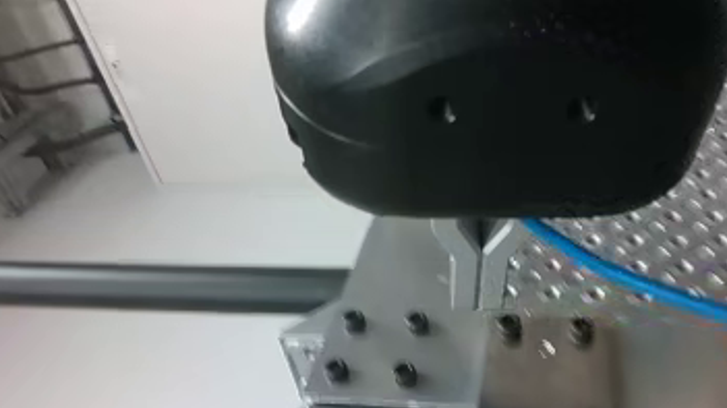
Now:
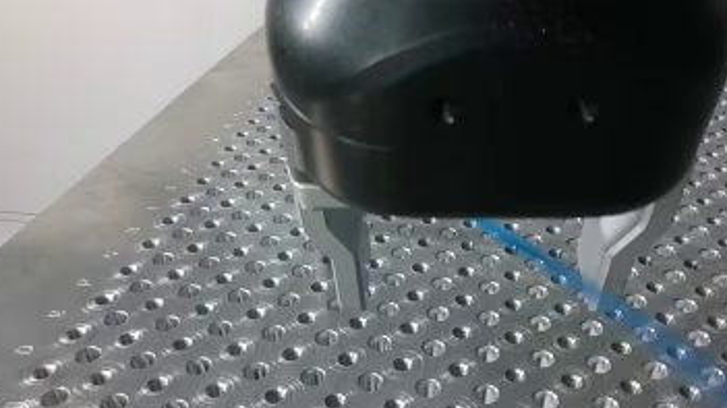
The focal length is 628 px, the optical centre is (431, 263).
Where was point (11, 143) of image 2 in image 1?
[195, 124]
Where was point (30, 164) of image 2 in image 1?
[211, 141]
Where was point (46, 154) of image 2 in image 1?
[225, 130]
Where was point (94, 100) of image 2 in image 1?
[263, 77]
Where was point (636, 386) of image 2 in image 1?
out of view
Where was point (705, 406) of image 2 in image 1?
out of view
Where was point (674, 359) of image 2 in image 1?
out of view
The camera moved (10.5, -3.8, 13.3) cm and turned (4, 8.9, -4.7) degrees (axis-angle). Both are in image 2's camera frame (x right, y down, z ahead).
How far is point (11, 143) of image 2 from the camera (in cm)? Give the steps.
In image 1: (195, 124)
Lens distortion: small
With the camera's turn undone = (195, 124) rotated by (-4, -8.9, 4.7) degrees = (92, 137)
Disparity in x = 92 - 11 = 81 px
Pixels from centre = 92 - 431 = -339 px
Depth = (focal length * move right - pixels from centre * move ahead) / disparity = (628 * 10.5 - (-339) * 13.3) / 81 = (6594 - (-4508.7)) / 81 = 11102.7 / 81 = 137.1 cm
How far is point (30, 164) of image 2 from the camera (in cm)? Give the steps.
In image 1: (211, 141)
Lens distortion: small
With the camera's turn undone = (211, 141) rotated by (-4, -8.9, 4.7) degrees = (108, 157)
Disparity in x = 108 - 30 = 78 px
Pixels from centre = 108 - 431 = -323 px
Depth = (focal length * move right - pixels from centre * move ahead) / disparity = (628 * 10.5 - (-323) * 13.3) / 78 = (6594 - (-4295.9)) / 78 = 10889.9 / 78 = 139.6 cm
